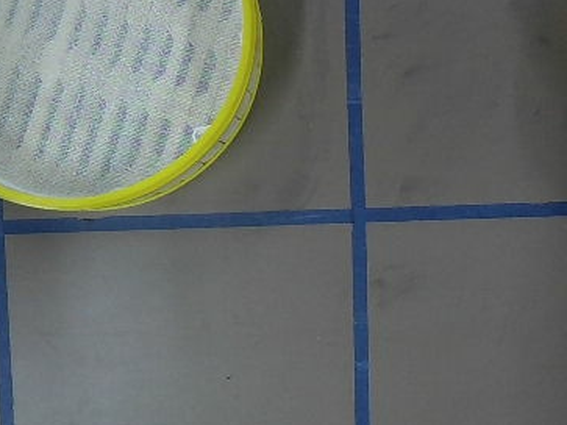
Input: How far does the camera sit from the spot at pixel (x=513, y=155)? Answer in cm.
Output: 48.6 cm
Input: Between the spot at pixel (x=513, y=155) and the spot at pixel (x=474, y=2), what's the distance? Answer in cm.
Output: 10.6 cm
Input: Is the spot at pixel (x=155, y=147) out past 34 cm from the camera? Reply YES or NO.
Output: YES
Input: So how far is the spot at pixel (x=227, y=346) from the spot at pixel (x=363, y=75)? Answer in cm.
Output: 20.5 cm
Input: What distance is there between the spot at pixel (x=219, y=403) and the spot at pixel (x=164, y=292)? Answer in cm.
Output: 8.5 cm
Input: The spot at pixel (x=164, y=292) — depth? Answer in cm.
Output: 49.4 cm
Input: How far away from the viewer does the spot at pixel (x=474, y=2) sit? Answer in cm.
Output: 48.2 cm
